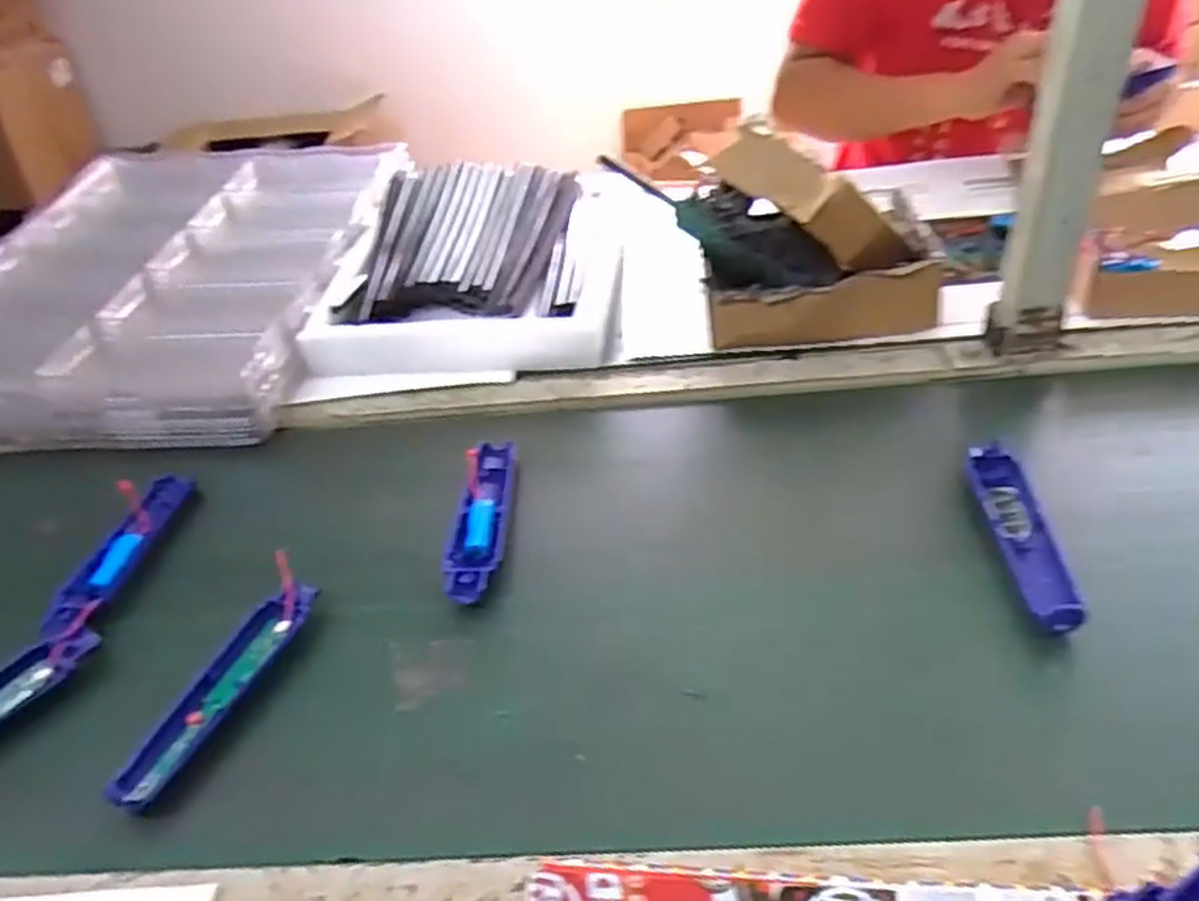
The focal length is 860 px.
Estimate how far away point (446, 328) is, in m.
0.888
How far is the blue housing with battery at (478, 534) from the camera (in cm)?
65.4
